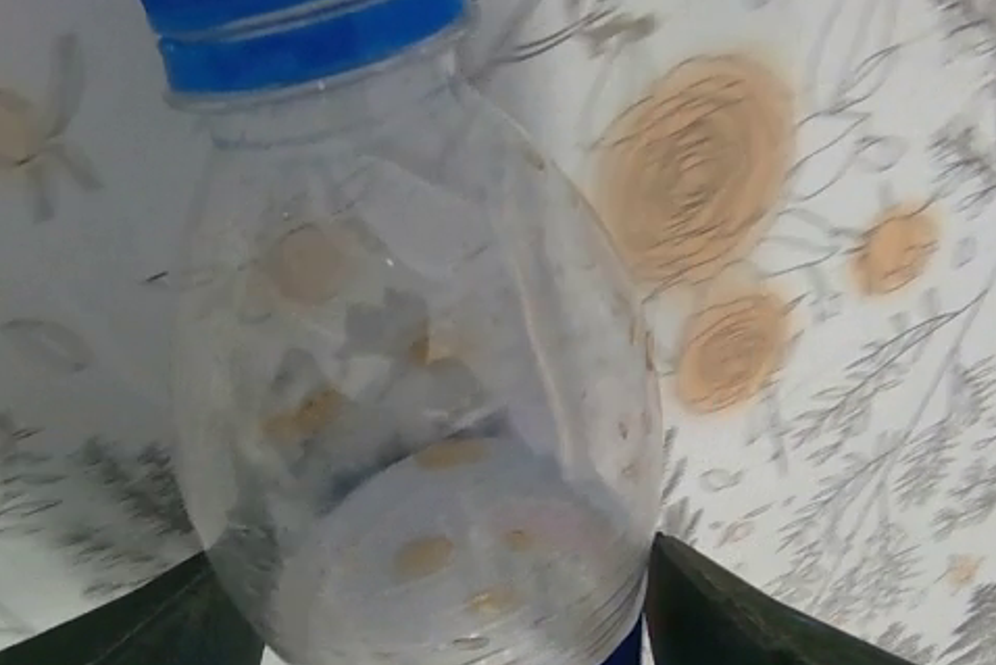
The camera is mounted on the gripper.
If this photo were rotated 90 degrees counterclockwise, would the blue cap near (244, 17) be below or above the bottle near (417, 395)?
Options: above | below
below

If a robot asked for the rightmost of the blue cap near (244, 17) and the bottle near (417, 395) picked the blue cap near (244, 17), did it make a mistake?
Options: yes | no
yes

